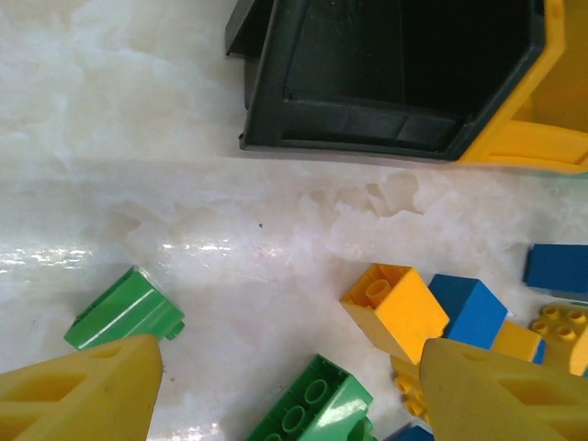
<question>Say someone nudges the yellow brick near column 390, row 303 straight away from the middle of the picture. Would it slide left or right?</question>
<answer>Right.</answer>
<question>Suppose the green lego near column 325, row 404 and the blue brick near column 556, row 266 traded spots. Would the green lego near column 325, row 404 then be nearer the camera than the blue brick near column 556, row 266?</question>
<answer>No.</answer>
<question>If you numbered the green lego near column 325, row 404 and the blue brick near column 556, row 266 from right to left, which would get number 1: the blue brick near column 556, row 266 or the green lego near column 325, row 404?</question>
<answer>The blue brick.</answer>
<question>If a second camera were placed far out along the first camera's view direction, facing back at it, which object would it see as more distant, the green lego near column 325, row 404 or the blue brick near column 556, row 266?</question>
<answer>The green lego.</answer>
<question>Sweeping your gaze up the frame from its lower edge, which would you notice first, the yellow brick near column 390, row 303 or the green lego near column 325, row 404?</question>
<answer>The green lego.</answer>
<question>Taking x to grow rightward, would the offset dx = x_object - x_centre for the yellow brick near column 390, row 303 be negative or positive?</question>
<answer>Positive.</answer>
